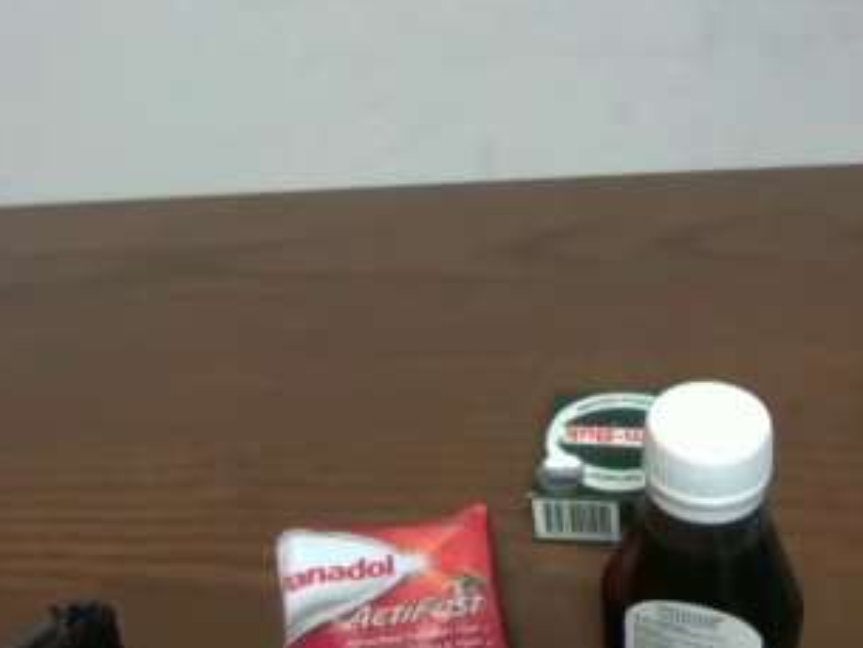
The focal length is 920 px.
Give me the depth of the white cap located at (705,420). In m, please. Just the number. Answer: 0.214
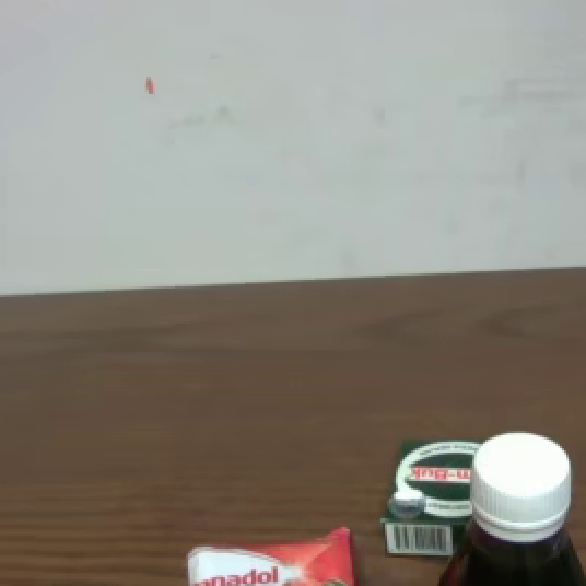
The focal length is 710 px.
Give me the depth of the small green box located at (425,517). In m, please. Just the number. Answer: 0.325
